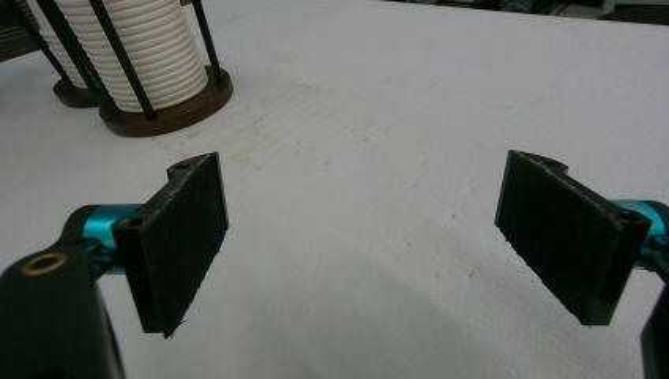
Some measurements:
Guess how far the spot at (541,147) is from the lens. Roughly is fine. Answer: 19 cm
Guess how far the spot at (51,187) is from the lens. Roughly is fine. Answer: 22 cm
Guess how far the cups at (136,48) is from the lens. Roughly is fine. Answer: 23 cm
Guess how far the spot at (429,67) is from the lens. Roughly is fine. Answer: 29 cm
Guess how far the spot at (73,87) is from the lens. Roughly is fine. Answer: 32 cm
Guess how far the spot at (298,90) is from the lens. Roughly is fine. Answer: 28 cm
